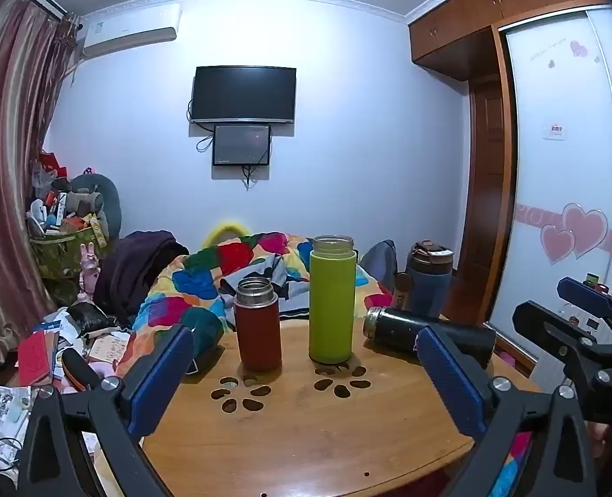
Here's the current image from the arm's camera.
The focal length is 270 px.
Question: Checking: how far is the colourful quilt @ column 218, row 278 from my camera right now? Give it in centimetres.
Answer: 89.9

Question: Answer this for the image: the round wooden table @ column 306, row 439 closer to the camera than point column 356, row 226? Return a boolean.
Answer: true

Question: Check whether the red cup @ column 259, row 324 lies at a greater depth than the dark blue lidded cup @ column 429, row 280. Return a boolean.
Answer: false

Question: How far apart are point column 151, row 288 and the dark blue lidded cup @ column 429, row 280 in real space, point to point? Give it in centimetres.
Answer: 85.0

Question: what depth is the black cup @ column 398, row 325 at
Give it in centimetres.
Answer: 37.3

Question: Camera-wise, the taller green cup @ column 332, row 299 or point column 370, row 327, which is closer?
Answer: taller green cup @ column 332, row 299

